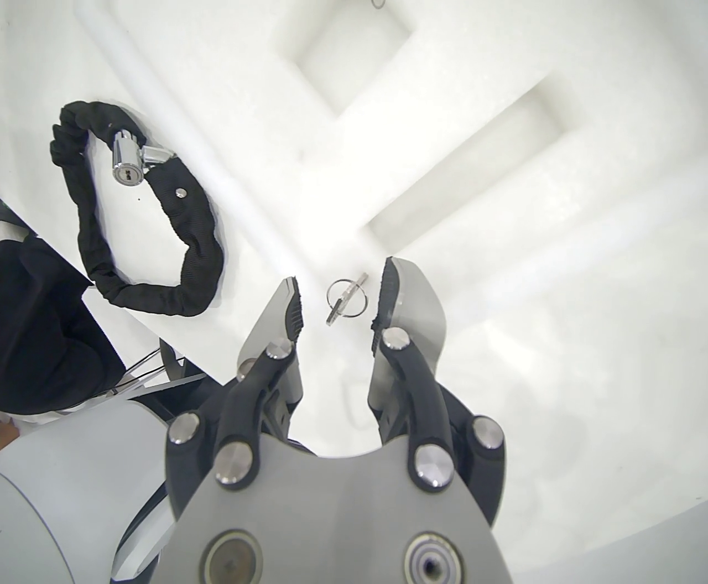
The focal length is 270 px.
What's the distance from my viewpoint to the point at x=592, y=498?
Roughly 18.3 cm.
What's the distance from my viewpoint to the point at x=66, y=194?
Roughly 28.1 cm.
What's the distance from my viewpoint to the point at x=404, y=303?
Roughly 9.3 cm.
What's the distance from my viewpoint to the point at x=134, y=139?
Roughly 19.5 cm.
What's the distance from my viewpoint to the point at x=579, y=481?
Roughly 18.2 cm.
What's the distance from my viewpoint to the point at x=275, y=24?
Roughly 12.1 cm.
